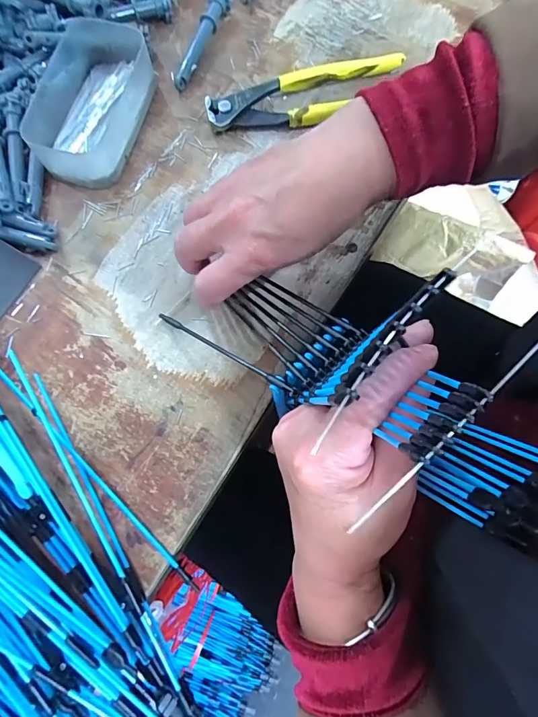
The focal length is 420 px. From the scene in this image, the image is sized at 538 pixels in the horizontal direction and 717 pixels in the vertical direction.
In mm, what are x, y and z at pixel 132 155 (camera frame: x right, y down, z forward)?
(-108, -160, 331)

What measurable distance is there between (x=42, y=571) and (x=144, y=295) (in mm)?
179

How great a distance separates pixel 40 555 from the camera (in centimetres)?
23.2

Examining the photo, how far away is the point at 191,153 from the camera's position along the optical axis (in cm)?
33.0

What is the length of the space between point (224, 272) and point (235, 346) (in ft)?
0.205

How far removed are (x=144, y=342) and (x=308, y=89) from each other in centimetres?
24.4

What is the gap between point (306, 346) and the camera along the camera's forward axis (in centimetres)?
25.2

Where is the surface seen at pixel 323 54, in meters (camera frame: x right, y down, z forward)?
(0.047, -0.259, 0.356)

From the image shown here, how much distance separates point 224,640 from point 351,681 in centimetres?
79.6

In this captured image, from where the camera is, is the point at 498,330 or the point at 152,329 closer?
the point at 152,329

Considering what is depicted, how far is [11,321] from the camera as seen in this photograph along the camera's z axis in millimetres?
295

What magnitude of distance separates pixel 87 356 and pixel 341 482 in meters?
0.198

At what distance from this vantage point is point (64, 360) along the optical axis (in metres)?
0.286

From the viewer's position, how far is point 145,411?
275 millimetres

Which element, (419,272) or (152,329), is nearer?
(152,329)

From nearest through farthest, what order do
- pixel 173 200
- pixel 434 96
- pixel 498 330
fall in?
pixel 434 96
pixel 173 200
pixel 498 330

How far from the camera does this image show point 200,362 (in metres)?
0.284

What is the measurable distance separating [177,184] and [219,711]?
977 mm

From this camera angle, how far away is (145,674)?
0.702 ft

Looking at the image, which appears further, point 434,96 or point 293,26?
point 293,26

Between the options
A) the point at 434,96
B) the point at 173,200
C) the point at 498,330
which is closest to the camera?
the point at 434,96

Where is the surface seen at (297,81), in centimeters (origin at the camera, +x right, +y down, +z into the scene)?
(2.3, -22.0, 33.2)

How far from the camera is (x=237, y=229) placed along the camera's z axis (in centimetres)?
23.1
